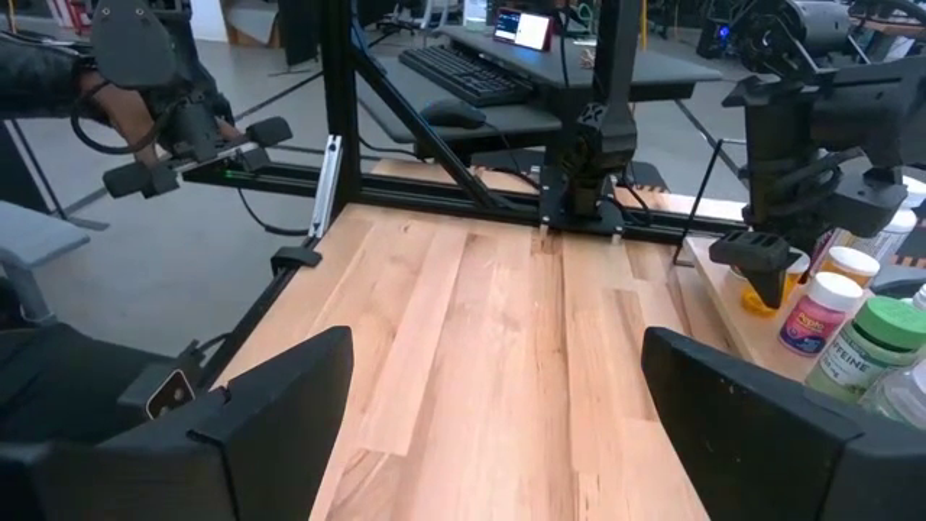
Operator: lateral delta fingertips to the green bottle
Robot: Right: 0.317 m.
Operator: How far to go forward till I'm level with the green bottle?
Robot: 0.228 m.
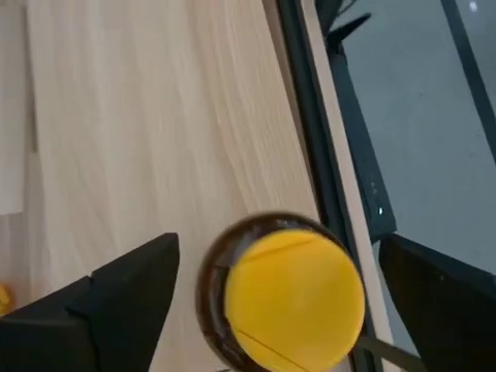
Operator: lateral delta fingertips to the yellow cap
Robot: Right: 0.003 m.
